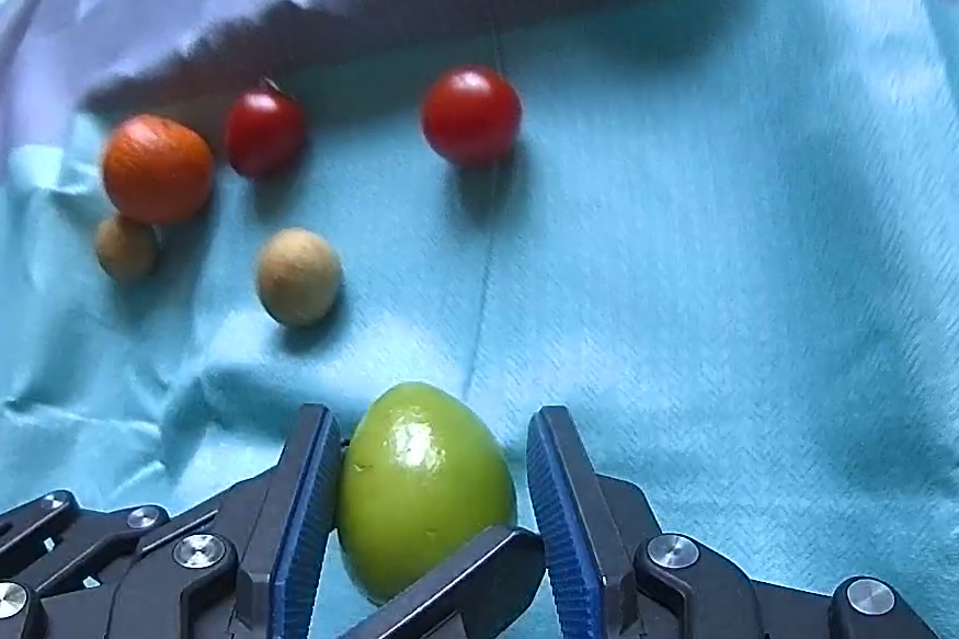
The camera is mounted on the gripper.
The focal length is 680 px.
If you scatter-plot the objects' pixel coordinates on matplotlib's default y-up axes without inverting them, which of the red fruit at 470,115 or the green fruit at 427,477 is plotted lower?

The red fruit.

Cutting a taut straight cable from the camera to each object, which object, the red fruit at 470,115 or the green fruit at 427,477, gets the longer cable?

The red fruit.

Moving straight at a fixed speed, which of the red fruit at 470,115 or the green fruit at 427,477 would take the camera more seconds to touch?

The red fruit.

